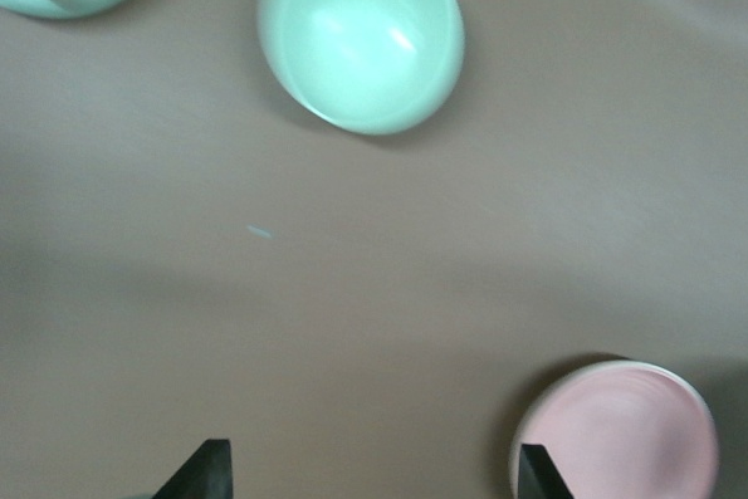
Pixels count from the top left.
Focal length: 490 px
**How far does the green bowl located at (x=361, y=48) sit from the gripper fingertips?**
I'd put it at 336 mm.

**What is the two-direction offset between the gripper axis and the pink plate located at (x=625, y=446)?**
Go 219 mm to the right and 117 mm down.

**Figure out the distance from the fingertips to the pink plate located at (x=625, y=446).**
Roughly 381 mm.

